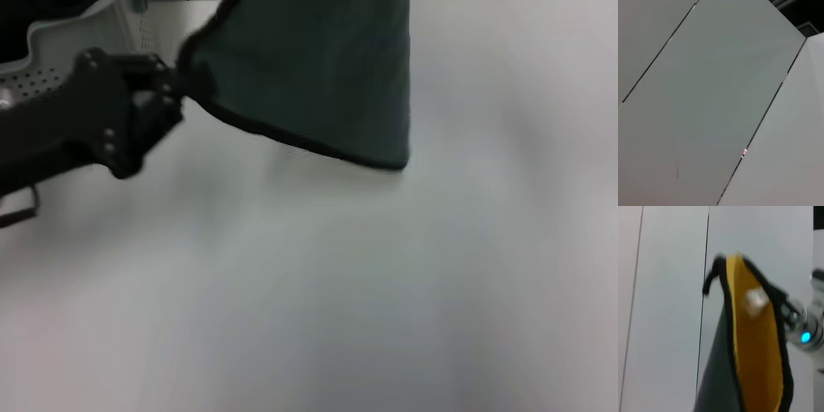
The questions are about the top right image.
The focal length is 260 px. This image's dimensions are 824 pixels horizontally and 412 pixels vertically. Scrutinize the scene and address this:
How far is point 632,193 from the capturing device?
2.225 ft

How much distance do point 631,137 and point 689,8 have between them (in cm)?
39.9

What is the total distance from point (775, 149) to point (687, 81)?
1.053 feet

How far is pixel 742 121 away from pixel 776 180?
0.725 feet

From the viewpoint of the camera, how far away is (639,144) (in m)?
0.689

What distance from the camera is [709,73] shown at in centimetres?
78.3

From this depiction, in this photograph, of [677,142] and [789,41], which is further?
[789,41]

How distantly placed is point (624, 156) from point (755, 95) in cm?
43.3

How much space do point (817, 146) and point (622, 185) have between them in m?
0.502

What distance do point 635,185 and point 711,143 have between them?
23.8cm

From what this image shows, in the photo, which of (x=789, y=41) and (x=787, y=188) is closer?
(x=787, y=188)

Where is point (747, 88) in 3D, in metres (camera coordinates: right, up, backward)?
(0.085, 0.047, -0.841)

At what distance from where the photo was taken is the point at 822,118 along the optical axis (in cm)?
68.4

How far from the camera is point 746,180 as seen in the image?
760 millimetres

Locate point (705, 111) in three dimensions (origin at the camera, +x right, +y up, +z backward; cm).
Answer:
(-4.6, -2.5, -77.5)

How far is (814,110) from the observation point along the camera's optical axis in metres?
0.722

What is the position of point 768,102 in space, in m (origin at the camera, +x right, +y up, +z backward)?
(0.161, 0.002, -0.874)

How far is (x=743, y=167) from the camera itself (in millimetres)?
799

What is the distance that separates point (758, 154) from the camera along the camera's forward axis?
0.785 meters

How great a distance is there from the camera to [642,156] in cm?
69.2
